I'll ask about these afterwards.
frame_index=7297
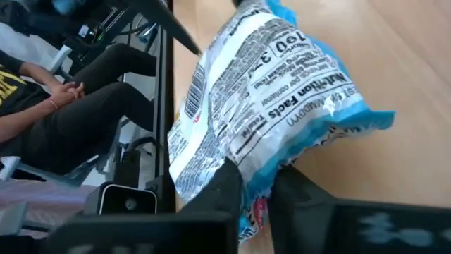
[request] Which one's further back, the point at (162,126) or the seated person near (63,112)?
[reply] the seated person near (63,112)
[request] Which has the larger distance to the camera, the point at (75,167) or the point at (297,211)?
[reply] the point at (75,167)
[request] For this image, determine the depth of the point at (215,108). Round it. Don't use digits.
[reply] eleven centimetres
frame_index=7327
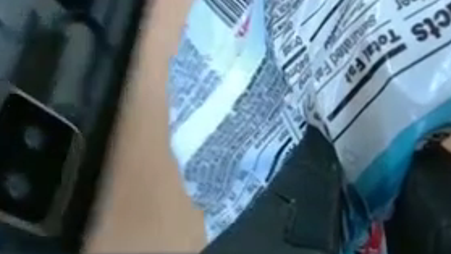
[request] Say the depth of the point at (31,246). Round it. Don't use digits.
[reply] twenty centimetres
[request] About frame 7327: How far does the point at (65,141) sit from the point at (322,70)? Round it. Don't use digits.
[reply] fourteen centimetres
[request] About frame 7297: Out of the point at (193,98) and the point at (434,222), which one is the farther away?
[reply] the point at (193,98)
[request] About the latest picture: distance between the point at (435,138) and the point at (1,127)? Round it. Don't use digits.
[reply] fifteen centimetres
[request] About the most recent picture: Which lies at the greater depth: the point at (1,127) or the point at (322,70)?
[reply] the point at (1,127)
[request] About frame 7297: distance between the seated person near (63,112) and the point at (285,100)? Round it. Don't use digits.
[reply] one hundred twelve centimetres
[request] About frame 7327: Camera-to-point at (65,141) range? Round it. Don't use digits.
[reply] twenty-one centimetres
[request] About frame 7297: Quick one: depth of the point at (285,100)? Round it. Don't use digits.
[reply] eight centimetres
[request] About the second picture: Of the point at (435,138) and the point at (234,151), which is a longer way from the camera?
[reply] the point at (234,151)
